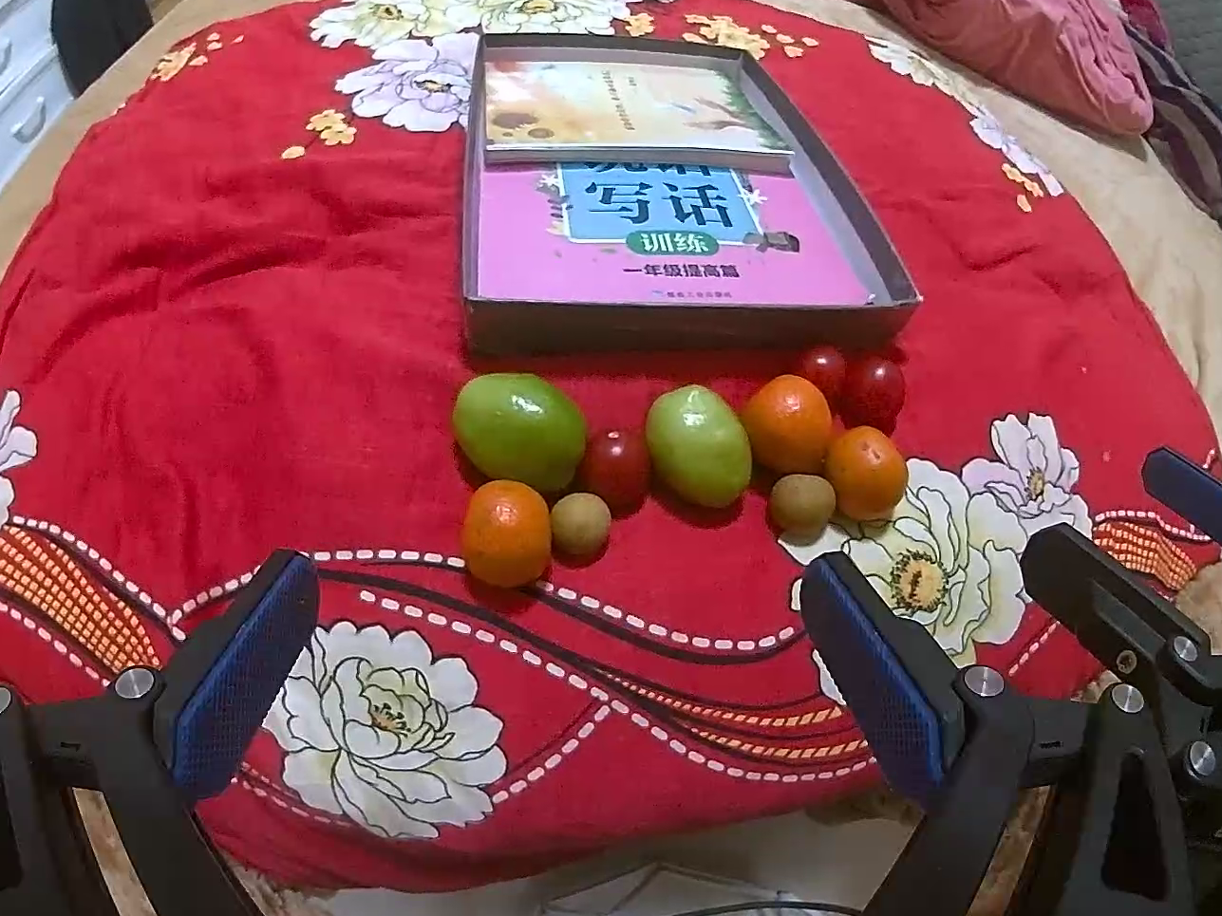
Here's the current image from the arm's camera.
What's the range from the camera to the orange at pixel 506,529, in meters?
roughly 0.197m
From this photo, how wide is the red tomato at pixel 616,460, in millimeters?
roughly 28mm
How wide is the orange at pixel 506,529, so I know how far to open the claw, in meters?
roughly 0.031m
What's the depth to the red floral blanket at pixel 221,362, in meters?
roughly 0.247m
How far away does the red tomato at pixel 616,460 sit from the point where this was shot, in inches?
roughly 8.9in
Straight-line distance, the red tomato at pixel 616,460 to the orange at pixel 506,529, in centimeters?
roughly 5.3cm
